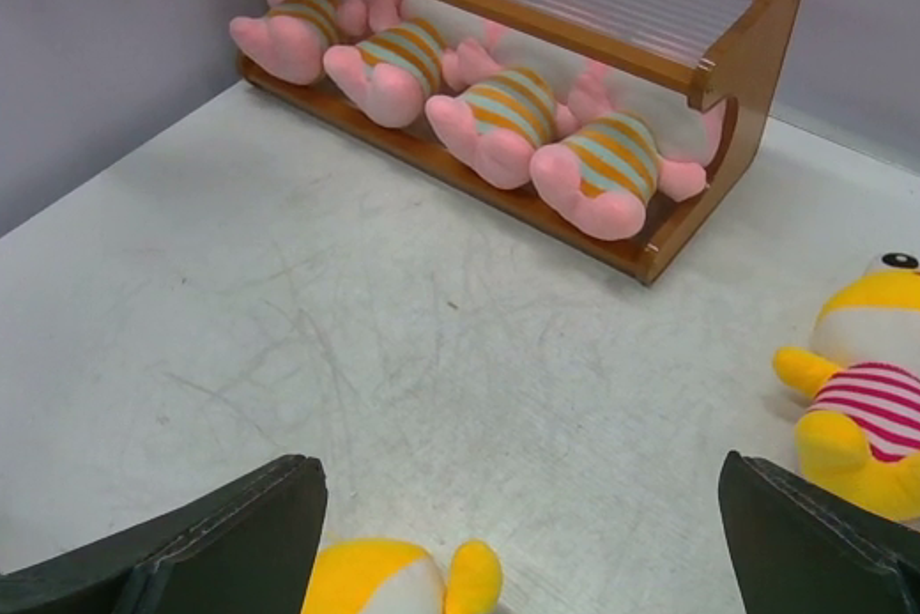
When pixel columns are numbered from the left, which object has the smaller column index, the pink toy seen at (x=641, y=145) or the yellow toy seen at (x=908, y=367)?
the pink toy
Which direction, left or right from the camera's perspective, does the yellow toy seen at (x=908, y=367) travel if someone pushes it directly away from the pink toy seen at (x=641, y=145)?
right
